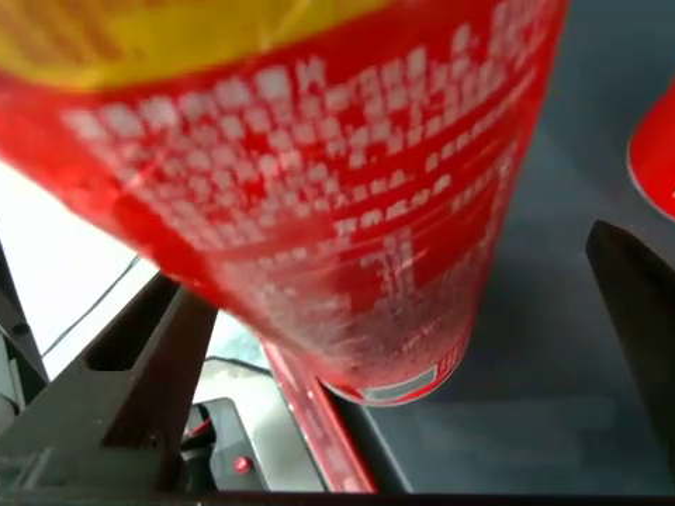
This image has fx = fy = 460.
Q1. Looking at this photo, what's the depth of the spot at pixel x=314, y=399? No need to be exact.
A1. 18 centimeters

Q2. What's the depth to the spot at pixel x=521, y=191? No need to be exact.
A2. 20 centimeters

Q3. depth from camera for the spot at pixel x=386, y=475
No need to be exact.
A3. 16 centimeters

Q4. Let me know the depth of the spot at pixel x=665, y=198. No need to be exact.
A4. 17 centimeters

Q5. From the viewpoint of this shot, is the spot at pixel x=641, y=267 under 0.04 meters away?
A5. no

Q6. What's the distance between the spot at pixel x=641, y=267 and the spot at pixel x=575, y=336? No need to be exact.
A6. 8 centimeters

